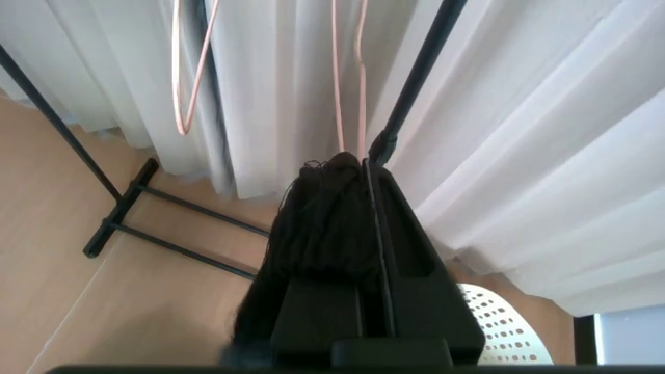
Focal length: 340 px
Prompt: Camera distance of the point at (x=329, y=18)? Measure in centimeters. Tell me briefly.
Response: The depth is 60.2 centimeters.

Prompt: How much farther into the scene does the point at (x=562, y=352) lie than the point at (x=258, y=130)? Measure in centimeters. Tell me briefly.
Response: 26.9 centimeters, approximately.

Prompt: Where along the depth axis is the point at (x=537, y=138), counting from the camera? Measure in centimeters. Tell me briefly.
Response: The camera is 67.5 centimeters from the point at (x=537, y=138).

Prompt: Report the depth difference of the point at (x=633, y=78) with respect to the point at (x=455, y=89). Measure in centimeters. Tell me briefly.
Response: Just about -16.6 centimeters.

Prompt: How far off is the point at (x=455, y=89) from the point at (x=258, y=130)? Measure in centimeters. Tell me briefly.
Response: Somewhere around 53.0 centimeters.

